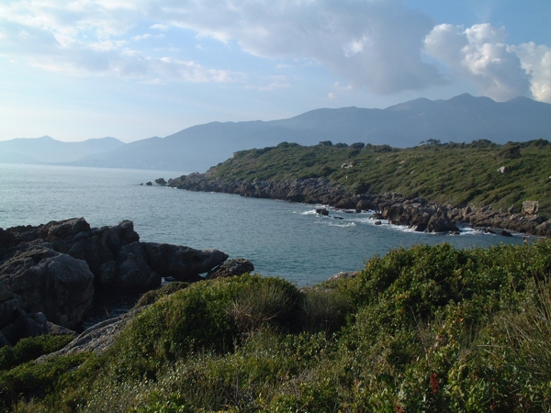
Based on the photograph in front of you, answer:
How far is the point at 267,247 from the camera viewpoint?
35844mm

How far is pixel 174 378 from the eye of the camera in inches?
253

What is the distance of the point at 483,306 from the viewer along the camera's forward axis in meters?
7.89

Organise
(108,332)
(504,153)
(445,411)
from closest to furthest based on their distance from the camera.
(445,411) → (108,332) → (504,153)

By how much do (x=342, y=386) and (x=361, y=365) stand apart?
2.50 ft

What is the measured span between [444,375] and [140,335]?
6980 millimetres

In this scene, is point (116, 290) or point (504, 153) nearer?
point (116, 290)

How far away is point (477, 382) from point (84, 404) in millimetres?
6411

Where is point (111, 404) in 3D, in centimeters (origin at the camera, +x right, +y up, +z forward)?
(-240, -290, 612)

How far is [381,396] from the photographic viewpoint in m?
4.14

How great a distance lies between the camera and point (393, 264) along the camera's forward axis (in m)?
10.4

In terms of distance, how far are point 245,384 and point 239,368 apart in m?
0.53

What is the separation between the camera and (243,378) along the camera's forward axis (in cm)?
632

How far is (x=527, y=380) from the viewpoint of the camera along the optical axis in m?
4.09

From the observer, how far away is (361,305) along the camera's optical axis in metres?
9.98

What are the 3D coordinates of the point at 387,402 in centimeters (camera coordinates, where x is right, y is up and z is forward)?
(107, -188, 400)

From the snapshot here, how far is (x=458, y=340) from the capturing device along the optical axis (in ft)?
20.6

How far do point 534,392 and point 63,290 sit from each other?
767 inches

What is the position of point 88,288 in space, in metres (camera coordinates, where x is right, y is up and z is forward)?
(-8.91, -3.92, 19.92)

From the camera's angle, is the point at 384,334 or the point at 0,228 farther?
the point at 0,228

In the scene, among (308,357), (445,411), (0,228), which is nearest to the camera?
(445,411)

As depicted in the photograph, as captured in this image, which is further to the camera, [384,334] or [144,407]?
[384,334]

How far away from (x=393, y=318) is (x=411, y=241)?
101 feet
